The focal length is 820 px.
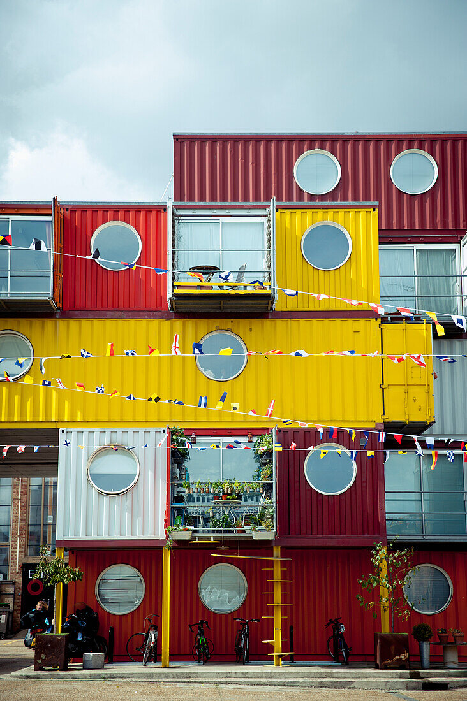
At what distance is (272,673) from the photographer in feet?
58.3

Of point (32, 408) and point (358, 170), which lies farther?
point (358, 170)

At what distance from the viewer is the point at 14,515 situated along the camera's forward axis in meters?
43.0

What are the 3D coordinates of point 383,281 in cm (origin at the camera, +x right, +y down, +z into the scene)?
(419, -192, 2308)

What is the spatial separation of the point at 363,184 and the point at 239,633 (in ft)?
43.0

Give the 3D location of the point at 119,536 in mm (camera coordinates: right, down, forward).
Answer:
(-2678, 4388, 19375)

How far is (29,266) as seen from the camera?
2059 centimetres

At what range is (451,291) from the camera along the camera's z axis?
908 inches

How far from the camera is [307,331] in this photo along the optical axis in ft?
68.9

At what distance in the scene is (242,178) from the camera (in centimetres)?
2464

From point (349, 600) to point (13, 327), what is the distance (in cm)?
1078

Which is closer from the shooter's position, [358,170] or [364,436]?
[364,436]

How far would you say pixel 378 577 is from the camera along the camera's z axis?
19.0m

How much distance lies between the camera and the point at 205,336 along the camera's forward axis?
20969 millimetres

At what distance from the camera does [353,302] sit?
18.1 metres

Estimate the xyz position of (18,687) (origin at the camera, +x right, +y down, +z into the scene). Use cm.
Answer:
(-412, 648, 1581)

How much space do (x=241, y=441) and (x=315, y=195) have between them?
332 inches

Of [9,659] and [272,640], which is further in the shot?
[9,659]

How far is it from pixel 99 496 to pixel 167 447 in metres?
2.02

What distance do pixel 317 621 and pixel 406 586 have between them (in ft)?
8.41

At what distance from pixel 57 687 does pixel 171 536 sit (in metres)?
4.11
